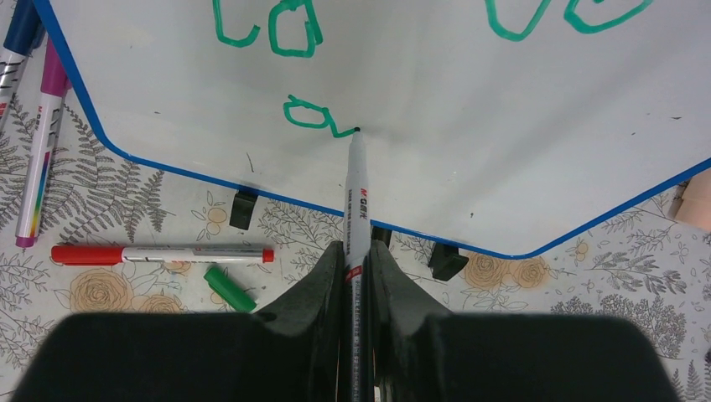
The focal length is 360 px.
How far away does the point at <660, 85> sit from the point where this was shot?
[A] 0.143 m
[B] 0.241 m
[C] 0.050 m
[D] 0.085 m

[A] 0.143 m

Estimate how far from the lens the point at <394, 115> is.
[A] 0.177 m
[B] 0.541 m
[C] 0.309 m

[A] 0.177 m

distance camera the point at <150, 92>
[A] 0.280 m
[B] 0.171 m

[B] 0.171 m

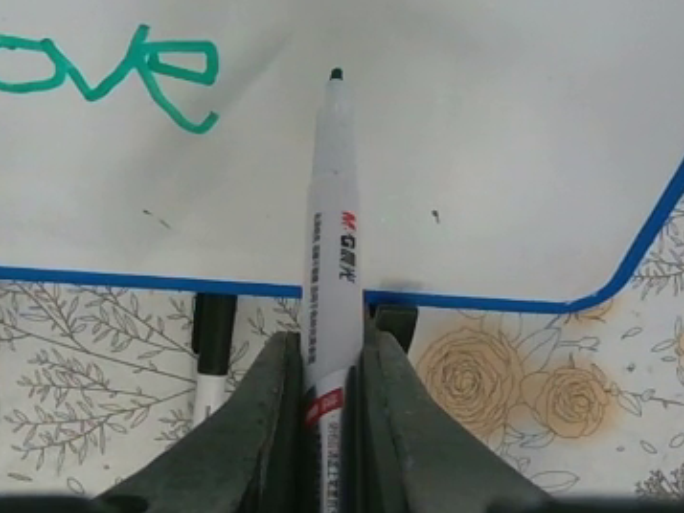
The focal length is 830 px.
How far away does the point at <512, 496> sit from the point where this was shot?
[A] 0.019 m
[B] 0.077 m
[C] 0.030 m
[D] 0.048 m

[B] 0.077 m

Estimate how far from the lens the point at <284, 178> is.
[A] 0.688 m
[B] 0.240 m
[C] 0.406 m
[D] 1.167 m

[B] 0.240 m

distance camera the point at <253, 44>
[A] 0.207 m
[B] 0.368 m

[A] 0.207 m

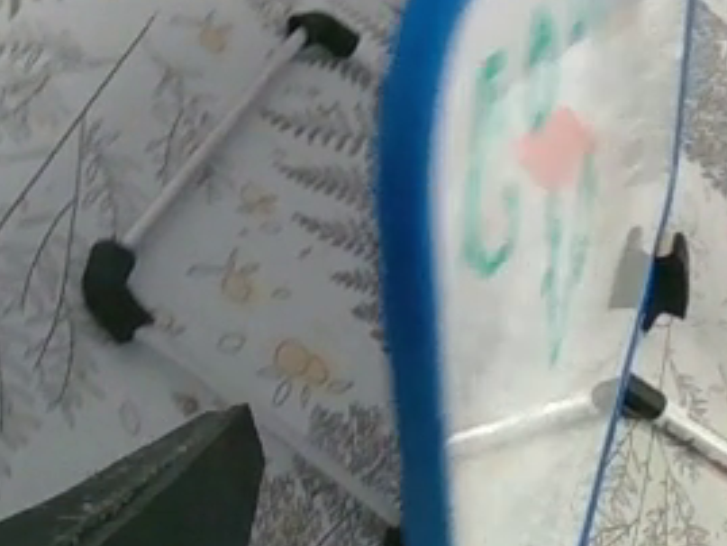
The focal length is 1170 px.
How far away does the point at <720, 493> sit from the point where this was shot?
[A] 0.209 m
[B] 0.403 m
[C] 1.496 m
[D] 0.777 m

[B] 0.403 m

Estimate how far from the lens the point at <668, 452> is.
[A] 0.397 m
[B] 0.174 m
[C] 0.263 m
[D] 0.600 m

[A] 0.397 m

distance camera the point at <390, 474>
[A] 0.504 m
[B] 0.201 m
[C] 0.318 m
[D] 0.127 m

[C] 0.318 m

